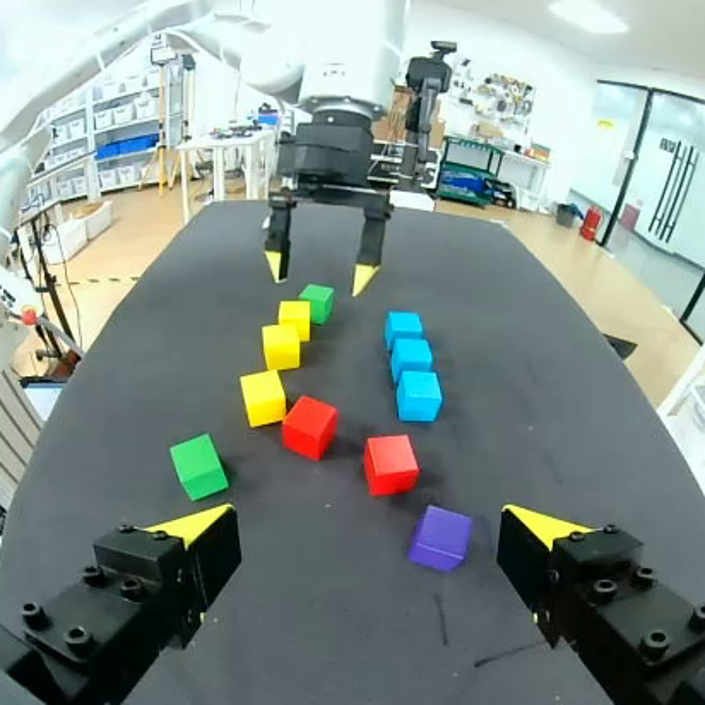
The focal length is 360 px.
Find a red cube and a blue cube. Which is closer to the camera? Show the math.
Red cube: at (392, 469), depth ≈ 23.2 cm
Blue cube: at (418, 387), depth ≈ 29.2 cm
Compare the depths: 23.2 < 29.2
Answer: red cube
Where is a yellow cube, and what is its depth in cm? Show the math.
Location: (262, 389)
Edge pixels: (259, 374), (269, 422)
Size in the image = √((269 - 259)² + (422 - 374)²) = 49 px
True size ≈ 3.9 cm
Depth = focal length × true size / size in the image = 360 × 3.9 / 49 = 28.7 cm
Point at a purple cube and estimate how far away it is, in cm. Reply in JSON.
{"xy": [442, 538], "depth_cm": 20.0}
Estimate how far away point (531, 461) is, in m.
0.288
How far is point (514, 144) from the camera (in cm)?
372.0
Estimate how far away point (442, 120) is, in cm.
322.9
